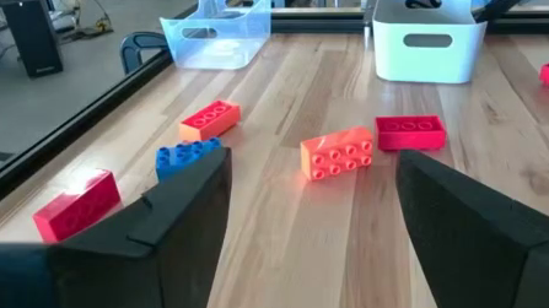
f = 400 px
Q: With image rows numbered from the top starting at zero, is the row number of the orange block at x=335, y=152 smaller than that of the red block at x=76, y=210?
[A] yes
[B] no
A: [A] yes
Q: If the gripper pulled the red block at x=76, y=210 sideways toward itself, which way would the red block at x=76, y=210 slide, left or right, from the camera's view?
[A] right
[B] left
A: [A] right
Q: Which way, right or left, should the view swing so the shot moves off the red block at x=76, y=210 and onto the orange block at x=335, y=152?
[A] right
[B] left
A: [A] right
